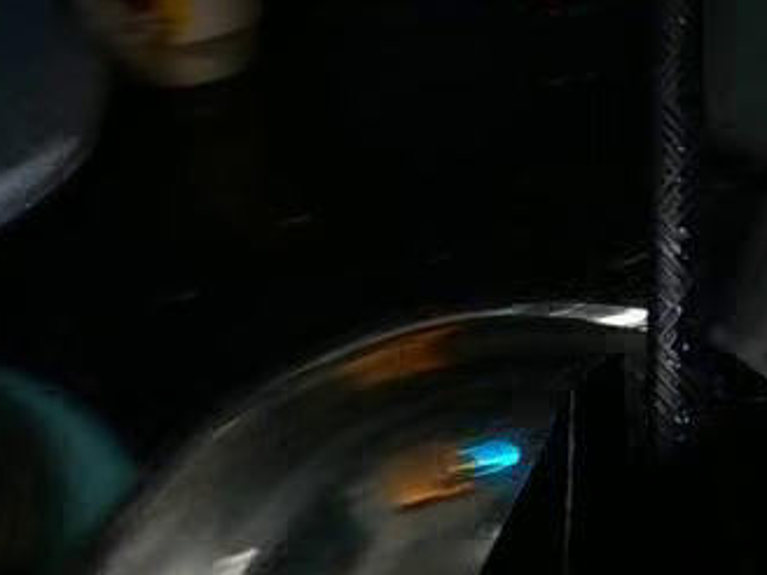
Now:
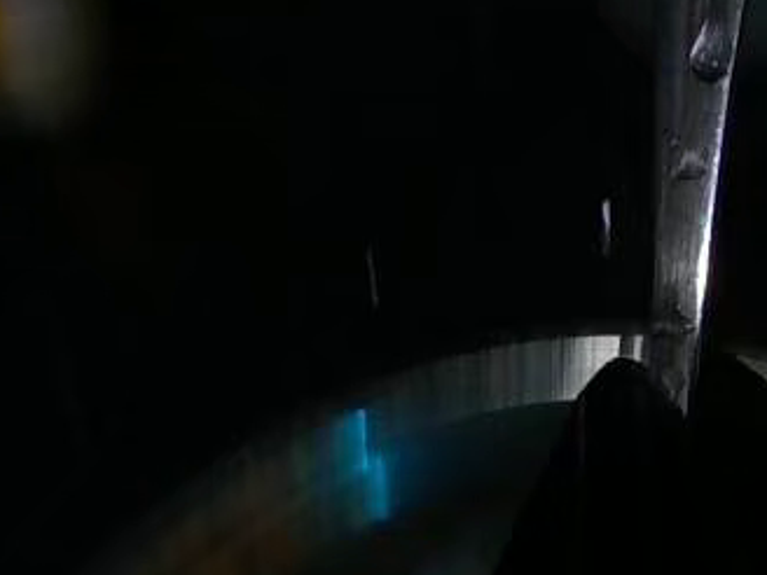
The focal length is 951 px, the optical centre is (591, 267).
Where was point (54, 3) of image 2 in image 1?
[230, 11]
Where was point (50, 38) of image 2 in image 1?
[219, 37]
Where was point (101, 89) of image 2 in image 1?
[244, 85]
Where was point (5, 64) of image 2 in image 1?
[181, 50]
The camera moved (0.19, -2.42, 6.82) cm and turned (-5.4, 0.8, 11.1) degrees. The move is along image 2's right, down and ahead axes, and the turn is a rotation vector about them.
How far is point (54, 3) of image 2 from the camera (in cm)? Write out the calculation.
Match in image 1: (230, 11)
Lens distortion: small
With the camera's turn undone = (230, 11) rotated by (5.4, -0.8, -11.1) degrees = (152, -10)
Shift in x = 152 − 54 = 98 px
Pixels from centre = 152 − 591 = -439 px
Depth = (focal length × move right − pixels from centre × move ahead) / shift = (951 × 0.19 − (-439) × 6.82) / 98 = (180.69 − (-2993.98)) / 98 = 3174.67 / 98 = 32.4 cm
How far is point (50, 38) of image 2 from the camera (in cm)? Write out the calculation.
Match in image 1: (219, 37)
Lens distortion: small
With the camera's turn undone = (219, 37) rotated by (5.4, -0.8, -11.1) degrees = (147, 19)
Shift in x = 147 − 50 = 97 px
Pixels from centre = 147 − 591 = -444 px
Depth = (focal length × move right − pixels from centre × move ahead) / shift = (951 × 0.19 − (-444) × 6.82) / 97 = (180.69 − (-3028.08)) / 97 = 3208.77 / 97 = 33.1 cm
